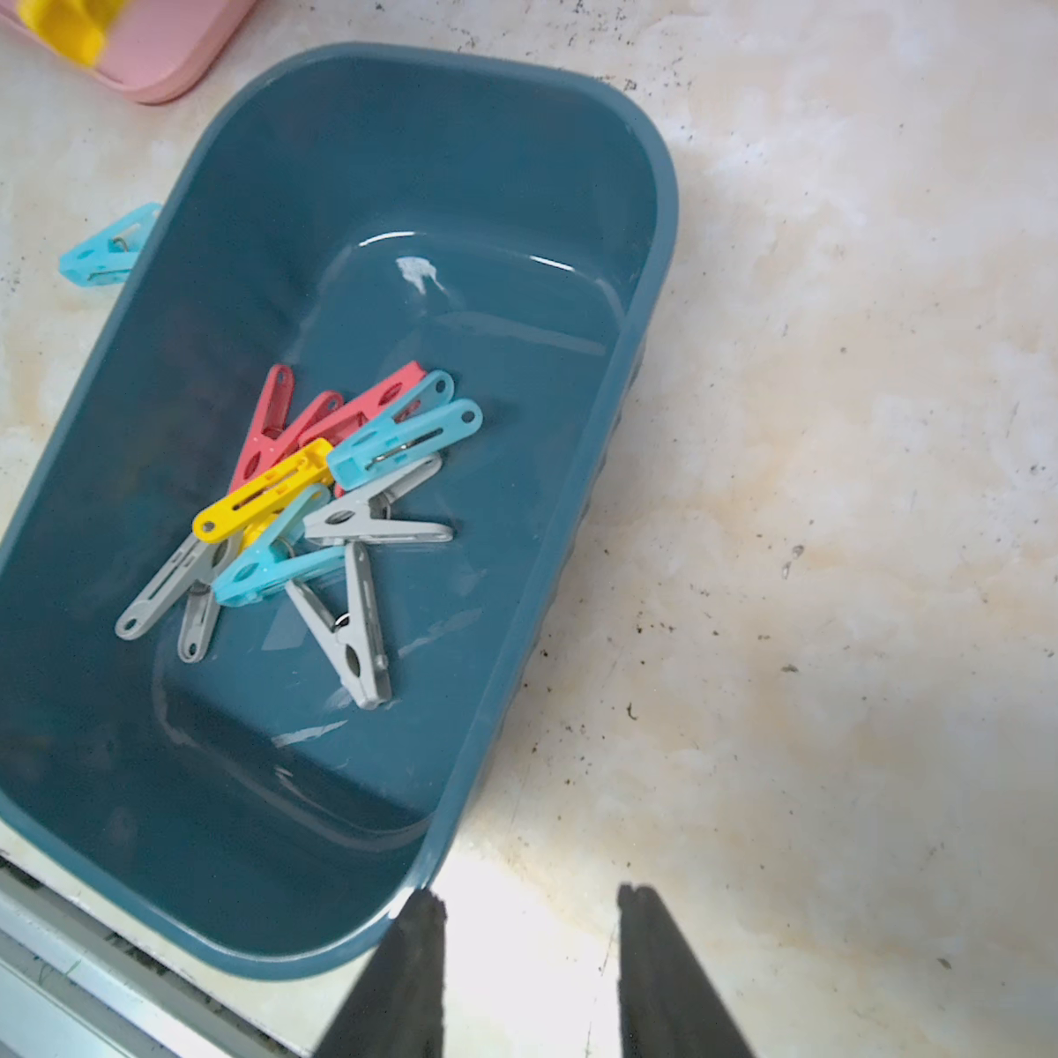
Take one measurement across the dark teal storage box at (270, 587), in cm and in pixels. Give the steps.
Real size ≈ 25.1 cm
Edge pixels: (132, 913), (494, 61)
Size in pixels = √((494 − 132)² + (913 − 61)²) = 926 px
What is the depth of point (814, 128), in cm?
22.0
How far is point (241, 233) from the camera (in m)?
0.22
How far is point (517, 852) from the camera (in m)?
0.19
